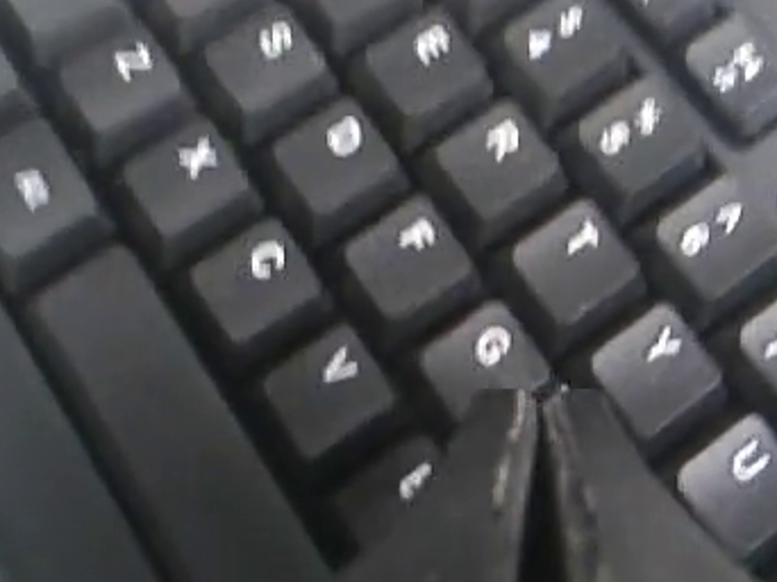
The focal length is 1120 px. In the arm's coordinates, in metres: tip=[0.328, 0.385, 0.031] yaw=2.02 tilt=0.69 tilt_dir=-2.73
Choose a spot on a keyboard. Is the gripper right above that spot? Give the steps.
Keyboard: pixel (310, 80)
Where the gripper would land: (523, 545)
Gap right in the picture: about -0.033 m
Gap up in the picture: about 0.066 m
Picture right, in the arm's axes = (cos(yaw), sin(yaw)) = (cos(2.02), sin(2.02)) = (-0.434, 0.901)
Picture up, in the arm's axes = (-sin(yaw), cos(yaw)) = (-0.901, -0.434)
Move = gap right * picture right + gap up * picture up = -0.033 * (-0.434, 0.901) + 0.066 * (-0.901, -0.434) = (-0.045, -0.058) m
New position = tip + move = (0.328, 0.385) + (-0.045, -0.058) = (0.283, 0.327) m
Length of the move = sqrt((-0.045)^2 + (-0.058)^2) = 0.073 m
Lined up (within 0.02 m)? 0.073 >= 0.02, so no
